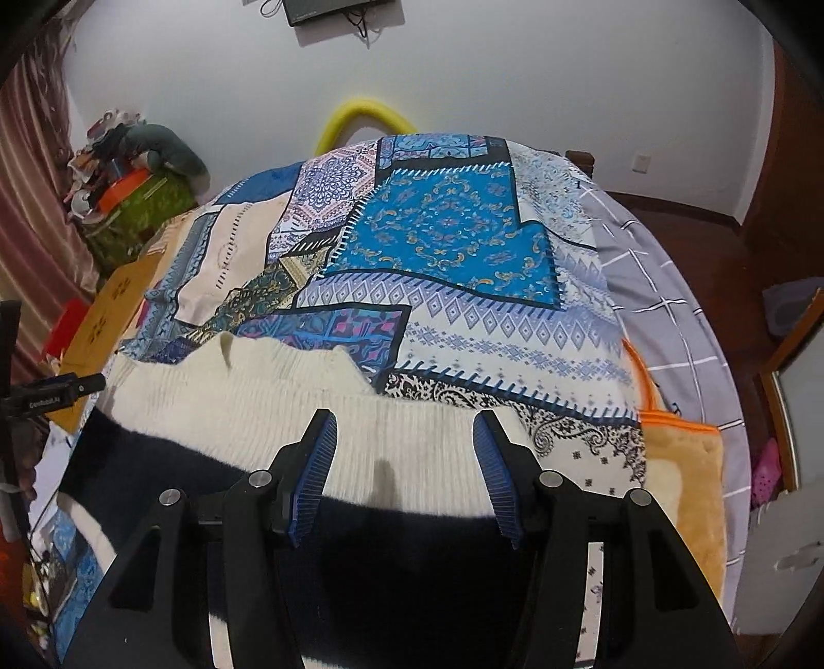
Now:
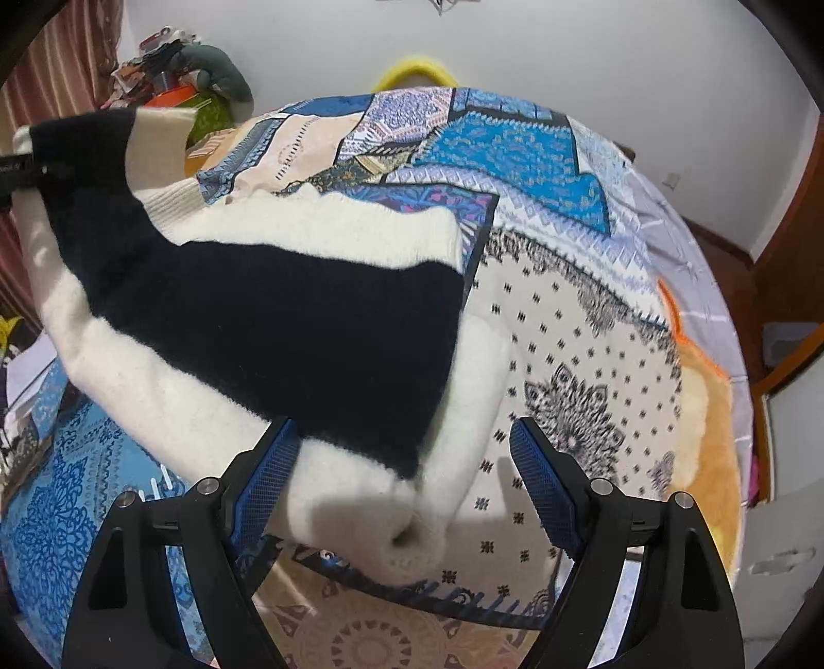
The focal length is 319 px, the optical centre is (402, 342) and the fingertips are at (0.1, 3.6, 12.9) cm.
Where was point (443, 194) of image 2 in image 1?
[349, 320]
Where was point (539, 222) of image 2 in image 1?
[464, 325]
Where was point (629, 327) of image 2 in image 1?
[574, 441]
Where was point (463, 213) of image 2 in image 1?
[366, 351]
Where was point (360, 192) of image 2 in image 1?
[273, 325]
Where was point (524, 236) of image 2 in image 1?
[429, 378]
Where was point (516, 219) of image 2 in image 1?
[431, 337]
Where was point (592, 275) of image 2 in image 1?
[524, 391]
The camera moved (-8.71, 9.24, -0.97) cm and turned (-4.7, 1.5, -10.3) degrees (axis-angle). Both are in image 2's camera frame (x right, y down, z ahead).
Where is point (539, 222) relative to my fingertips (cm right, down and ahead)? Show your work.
In image 1: (464, 325)
Lens distortion: too large to triangulate
Depth ≈ 28.2 cm
Right of the camera ≈ 13.7 cm
Down from the camera ≈ -12.0 cm
From the fingertips = (right, down, depth) − fingertips = (13.7, -12.0, 28.2) − (0.1, 3.6, 12.9) = (13.6, -15.6, 15.3) cm
Between the fingers? no
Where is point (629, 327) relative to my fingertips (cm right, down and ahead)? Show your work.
In image 1: (574, 441)
Lens distortion: too large to triangulate
Depth ≈ 22.6 cm
Right of the camera ≈ 19.7 cm
Down from the camera ≈ -1.3 cm
From the fingertips = (right, down, depth) − fingertips = (19.7, -1.3, 22.6) − (0.1, 3.6, 12.9) = (19.6, -4.9, 9.7) cm
Between the fingers? no
